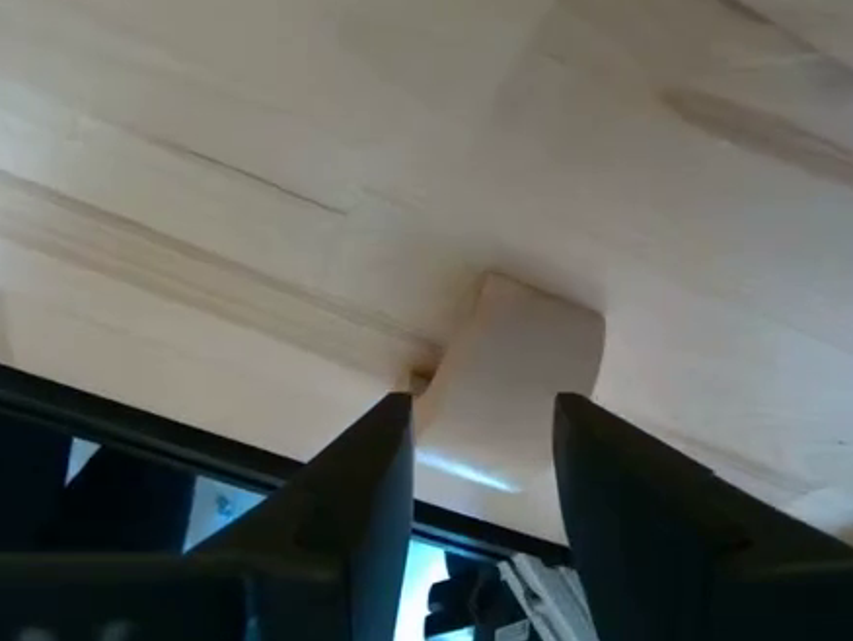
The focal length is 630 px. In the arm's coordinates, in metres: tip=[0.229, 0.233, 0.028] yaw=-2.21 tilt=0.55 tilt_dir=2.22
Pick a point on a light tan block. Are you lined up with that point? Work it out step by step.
Light tan block: pixel (505, 388)
Spot straight below the gripper: (514, 240)
Offset right in the image ≈ 0.002 m
Offset up in the image ≈ -0.027 m
Image right, in the arm's axes = (cos(yaw), sin(yaw)) = (cos(-2.21), sin(-2.21)) = (-0.597, -0.803)
Image up, in the arm's axes = (-sin(yaw), cos(yaw)) = (0.803, -0.597)
Move = offset right · image right + offset up · image up = 0.002 · (-0.597, -0.803) + (-0.027) · (0.803, -0.597) = (-0.023, 0.015) m
Target = tip + move = (0.229, 0.233) + (-0.023, 0.015) = (0.206, 0.248) m
Distance to move = √((-0.023)² + 0.015²) = 0.027 m
Lined up (within 0.02 m)? 0.027 ≥ 0.02, so no
